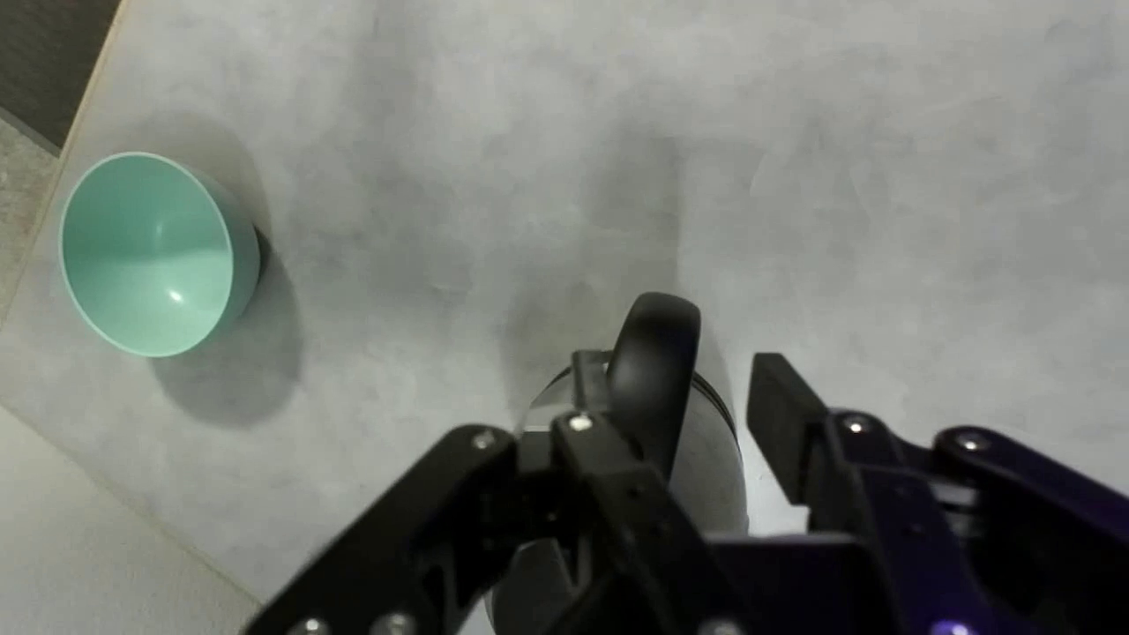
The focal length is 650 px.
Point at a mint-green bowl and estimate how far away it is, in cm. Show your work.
Pixel: (145, 237)
Endpoints: (79, 180), (226, 328)
Size in the image = sqrt((226 - 79)**2 + (328 - 180)**2) = 209 px
Actual size ~ 15.9 cm
Distance = focal length * actual size / size in the image = 650 * 15.9 / 209 = 49.4 cm
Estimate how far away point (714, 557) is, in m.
0.081
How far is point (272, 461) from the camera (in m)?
0.573
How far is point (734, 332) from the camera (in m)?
0.471
